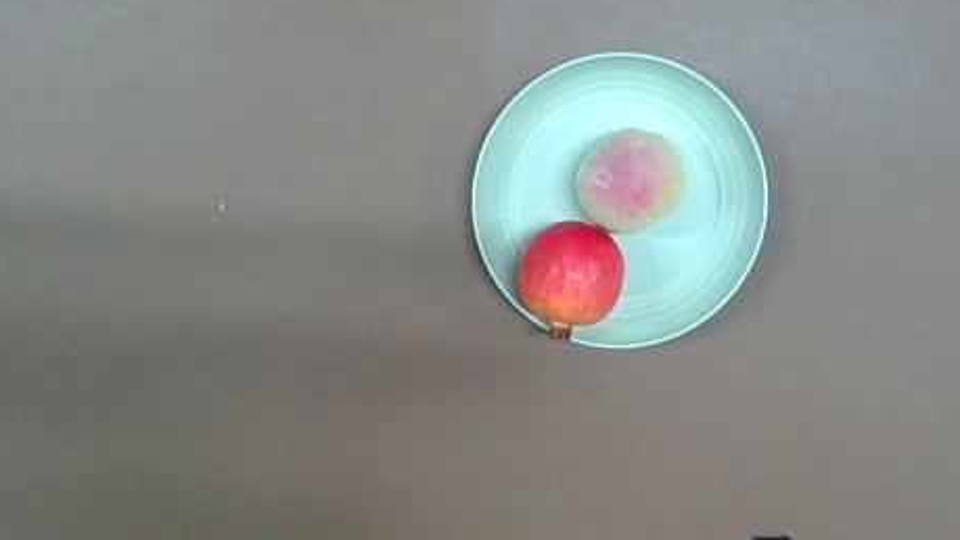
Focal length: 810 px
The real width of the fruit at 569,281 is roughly 7.7 cm.
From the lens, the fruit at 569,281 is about 57.2 cm away.
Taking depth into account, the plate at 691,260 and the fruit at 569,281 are 11.4 cm apart.
